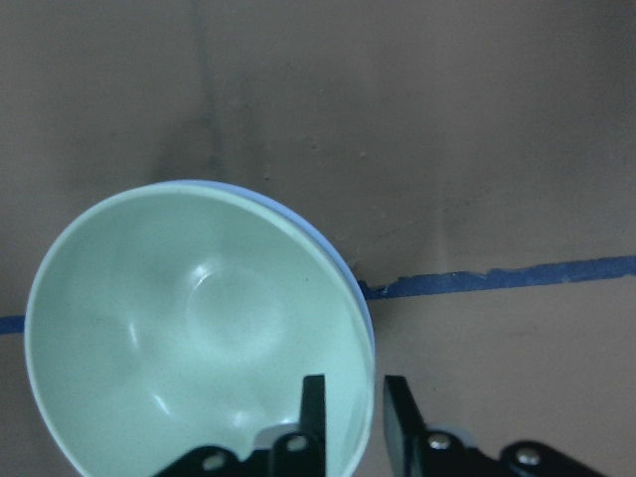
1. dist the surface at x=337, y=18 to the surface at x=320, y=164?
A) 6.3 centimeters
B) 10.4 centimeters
A
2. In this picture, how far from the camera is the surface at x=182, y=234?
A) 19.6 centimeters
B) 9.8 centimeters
A
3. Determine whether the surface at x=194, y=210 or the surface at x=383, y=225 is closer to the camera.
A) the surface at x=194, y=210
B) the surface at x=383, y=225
A
